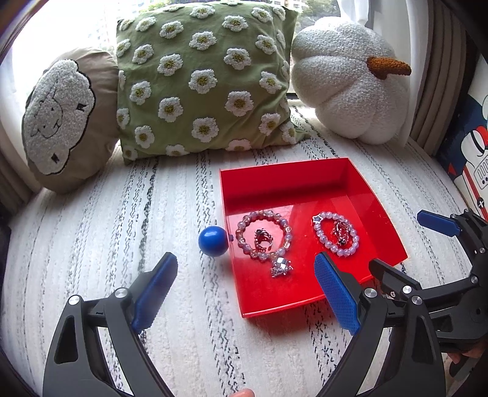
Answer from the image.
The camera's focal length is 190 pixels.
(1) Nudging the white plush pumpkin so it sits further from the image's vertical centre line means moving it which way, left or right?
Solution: Right.
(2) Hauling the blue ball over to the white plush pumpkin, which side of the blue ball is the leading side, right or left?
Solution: Right.
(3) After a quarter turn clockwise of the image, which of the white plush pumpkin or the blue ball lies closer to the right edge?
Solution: The white plush pumpkin.
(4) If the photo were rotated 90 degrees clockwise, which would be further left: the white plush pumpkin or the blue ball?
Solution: The blue ball.
